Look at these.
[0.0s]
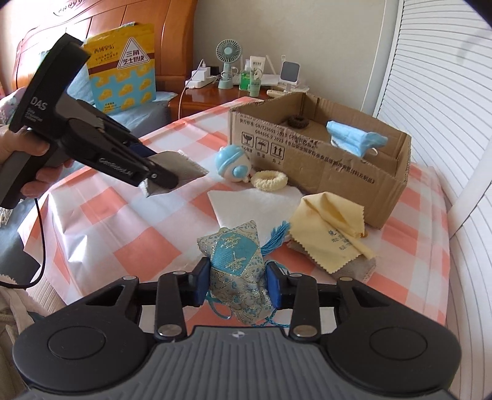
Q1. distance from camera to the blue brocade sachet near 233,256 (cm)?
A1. 13.4 cm

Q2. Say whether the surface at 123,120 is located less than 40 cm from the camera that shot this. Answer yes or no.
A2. no

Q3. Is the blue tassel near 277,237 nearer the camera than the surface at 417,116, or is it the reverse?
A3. the blue tassel near 277,237

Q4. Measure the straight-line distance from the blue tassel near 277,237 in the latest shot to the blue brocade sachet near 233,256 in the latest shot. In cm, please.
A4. 9.7 cm

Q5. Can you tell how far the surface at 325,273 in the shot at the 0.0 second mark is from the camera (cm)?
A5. 20.9 cm

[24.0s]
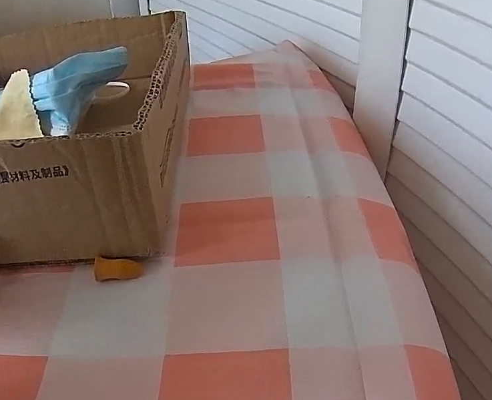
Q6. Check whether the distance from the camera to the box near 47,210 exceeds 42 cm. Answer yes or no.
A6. no

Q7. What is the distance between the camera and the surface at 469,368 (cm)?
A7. 34.9 cm

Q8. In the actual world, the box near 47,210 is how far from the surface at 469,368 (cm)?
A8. 32.4 cm

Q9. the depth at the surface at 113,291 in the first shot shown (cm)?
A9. 7.9 cm

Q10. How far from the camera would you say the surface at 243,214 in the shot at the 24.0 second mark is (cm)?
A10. 28.5 cm

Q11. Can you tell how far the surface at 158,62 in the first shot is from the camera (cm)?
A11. 76.8 cm

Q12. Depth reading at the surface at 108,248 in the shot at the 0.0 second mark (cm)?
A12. 21.2 cm

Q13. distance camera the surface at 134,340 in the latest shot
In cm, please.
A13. 21.3 cm

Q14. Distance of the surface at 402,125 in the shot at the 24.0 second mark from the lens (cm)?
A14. 36.7 cm

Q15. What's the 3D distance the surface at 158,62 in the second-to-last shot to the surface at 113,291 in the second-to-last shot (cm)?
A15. 98.4 cm

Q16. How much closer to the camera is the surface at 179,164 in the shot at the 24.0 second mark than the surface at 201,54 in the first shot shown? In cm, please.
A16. 56.3 cm

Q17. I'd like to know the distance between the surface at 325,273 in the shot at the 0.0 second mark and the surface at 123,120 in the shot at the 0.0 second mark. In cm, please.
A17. 72.2 cm

